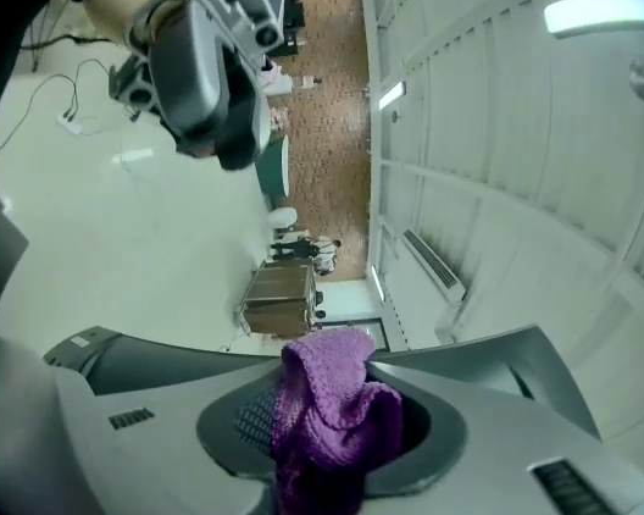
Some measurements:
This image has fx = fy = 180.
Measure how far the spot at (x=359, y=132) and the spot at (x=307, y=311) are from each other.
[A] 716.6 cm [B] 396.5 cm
[B] 396.5 cm

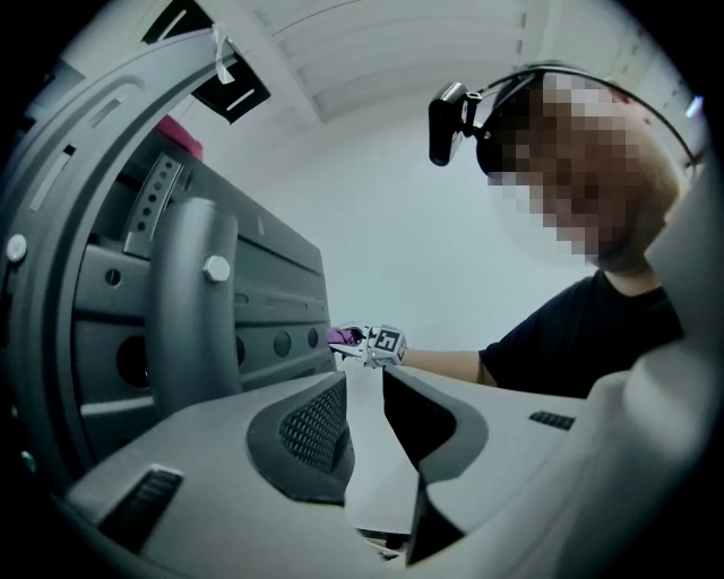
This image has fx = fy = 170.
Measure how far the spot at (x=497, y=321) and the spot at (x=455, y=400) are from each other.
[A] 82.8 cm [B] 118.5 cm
[A] 82.8 cm

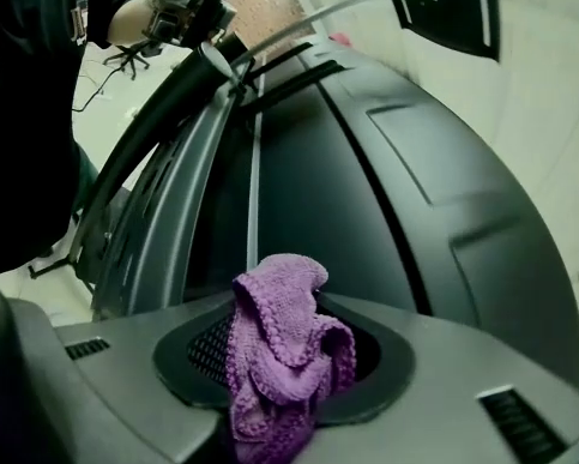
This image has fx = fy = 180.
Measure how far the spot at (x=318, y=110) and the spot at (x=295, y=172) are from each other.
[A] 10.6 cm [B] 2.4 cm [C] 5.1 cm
[A] 10.6 cm

